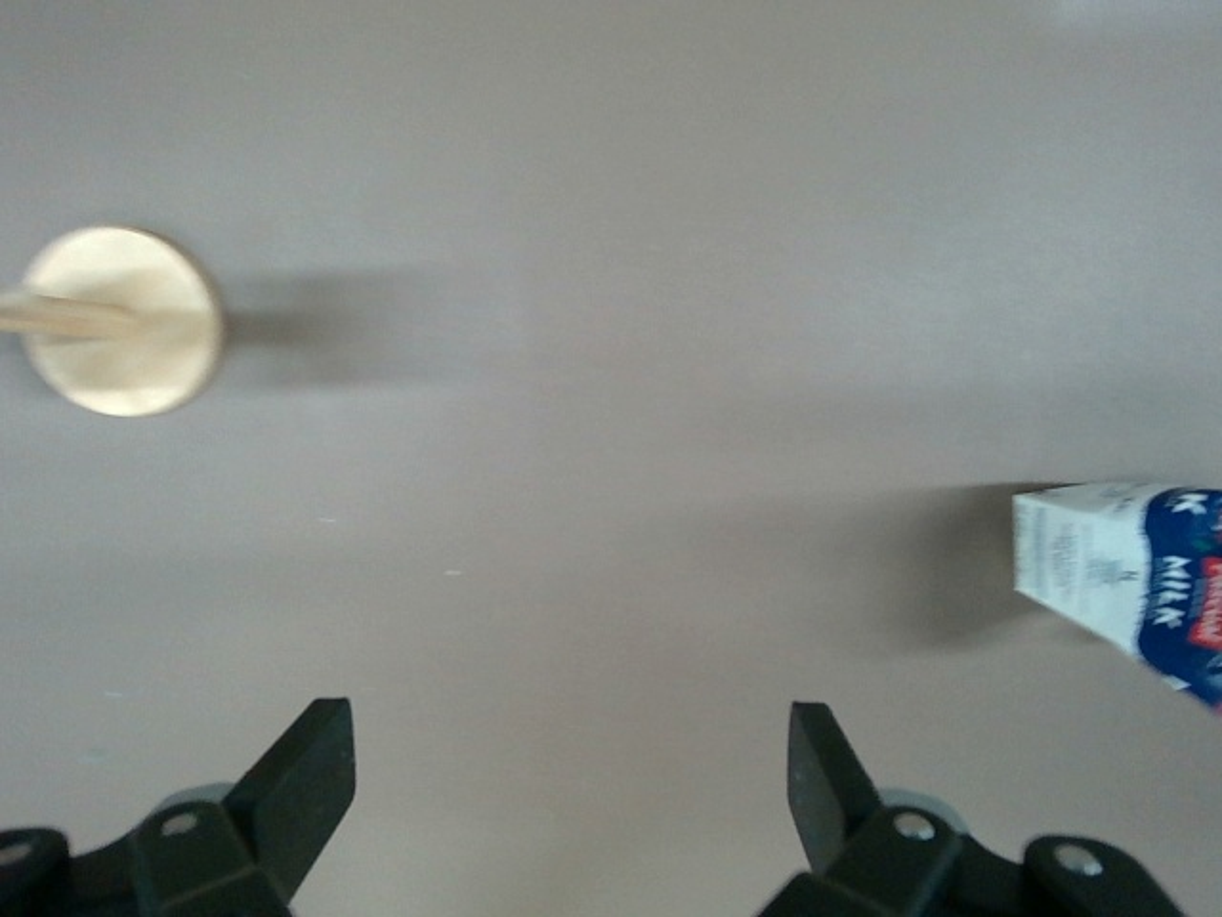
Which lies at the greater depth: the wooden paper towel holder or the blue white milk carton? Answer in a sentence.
The wooden paper towel holder is more distant.

